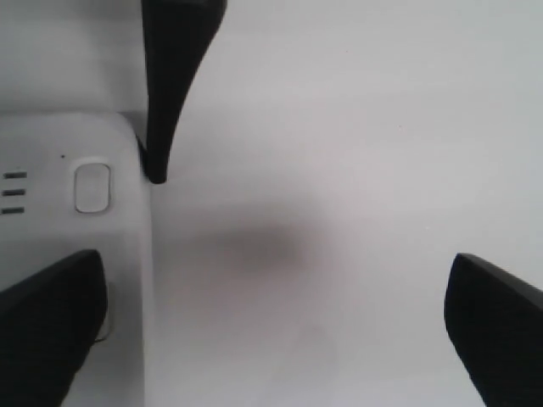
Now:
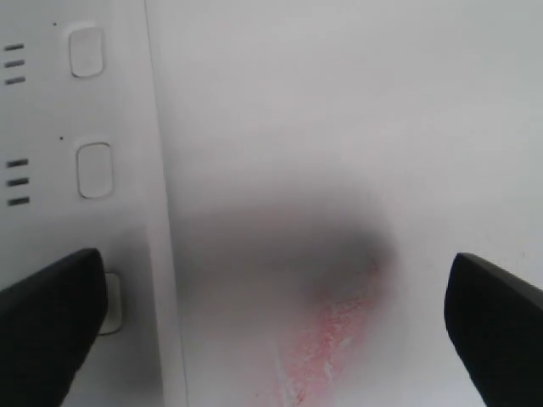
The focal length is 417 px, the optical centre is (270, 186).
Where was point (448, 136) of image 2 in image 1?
[437, 387]
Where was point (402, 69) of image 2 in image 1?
[394, 312]
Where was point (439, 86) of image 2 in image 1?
[428, 331]
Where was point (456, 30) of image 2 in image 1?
[440, 275]
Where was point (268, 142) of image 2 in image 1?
[265, 387]
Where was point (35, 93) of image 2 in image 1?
hidden
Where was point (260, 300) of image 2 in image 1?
out of view
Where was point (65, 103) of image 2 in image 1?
hidden
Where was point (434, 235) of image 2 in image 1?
out of view
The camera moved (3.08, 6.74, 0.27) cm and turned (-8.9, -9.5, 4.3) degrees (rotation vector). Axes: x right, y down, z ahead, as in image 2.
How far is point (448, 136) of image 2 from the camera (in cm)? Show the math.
Same point in image 1: (437, 387)
Lens distortion: small
With the camera's turn undone = (437, 387) rotated by (8.9, 9.5, -4.3) degrees = (524, 310)
Shift in y = 310 - 136 = 174 px
Pixels from centre = 310 - 186 = 124 px
Depth = (focal length * move down - pixels from centre * move ahead) / shift = (417 * 6.74 - 124 * 0.27) / 174 = (2810.58 - 33.48) / 174 = 2777.1 / 174 = 16.0 cm
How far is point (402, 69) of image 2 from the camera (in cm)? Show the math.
Same point in image 1: (394, 312)
Lens distortion: small
With the camera's turn undone = (394, 312) rotated by (8.9, 9.5, -4.3) degrees = (476, 237)
Shift in y = 237 - 69 = 168 px
Pixels from centre = 237 - 186 = 51 px
Depth = (focal length * move down - pixels from centre * move ahead) / shift = (417 * 6.74 - 51 * 0.27) / 168 = (2810.58 - 13.77) / 168 = 2796.81 / 168 = 16.6 cm
